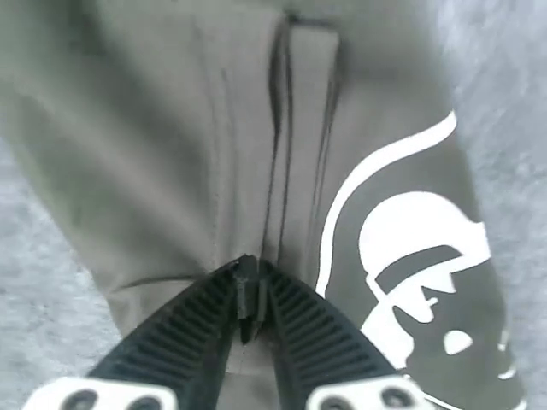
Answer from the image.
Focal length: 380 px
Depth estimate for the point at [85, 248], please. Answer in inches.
I'd estimate 5.3 in.

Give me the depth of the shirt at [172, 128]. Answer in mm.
Roughly 122 mm.

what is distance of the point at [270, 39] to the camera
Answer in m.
That's 0.109 m.

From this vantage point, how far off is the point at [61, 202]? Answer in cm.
Estimated at 12.7 cm.

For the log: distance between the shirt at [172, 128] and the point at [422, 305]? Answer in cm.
10.7 cm or so.

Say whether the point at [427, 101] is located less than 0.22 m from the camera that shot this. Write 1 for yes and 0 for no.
1

